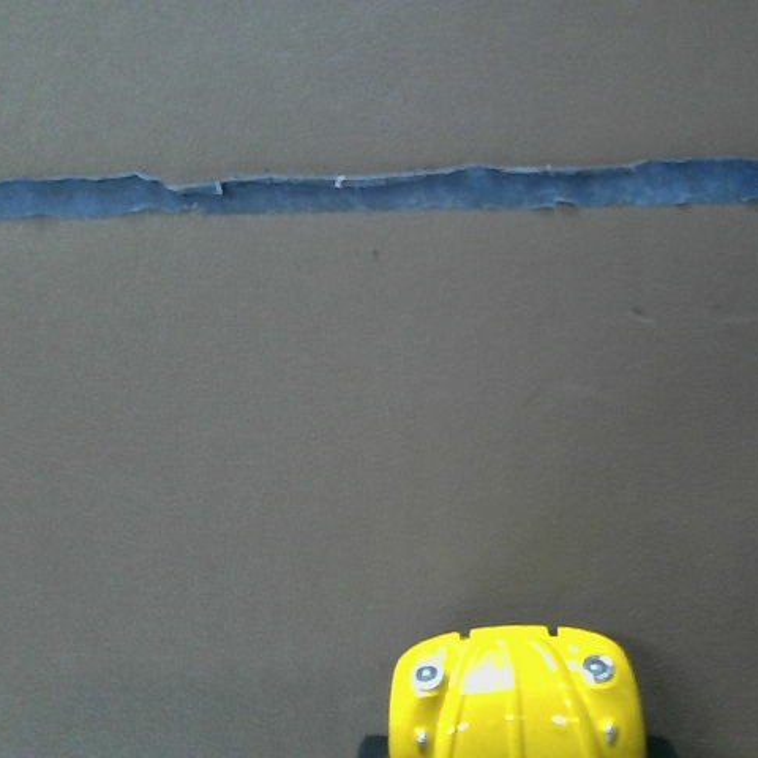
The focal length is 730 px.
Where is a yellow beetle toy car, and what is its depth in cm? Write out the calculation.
Position in the image: (493, 690)
Endpoints: (390, 691), (637, 691)
Apparent size = 637 - 390 = 247 px
Actual size: about 4.4 cm
Distance from the camera = focal length * actual size / apparent size = 730 * 4.4 / 247 = 13.0 cm
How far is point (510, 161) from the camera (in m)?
0.158
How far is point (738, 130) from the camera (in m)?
0.156
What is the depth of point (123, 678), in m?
0.161
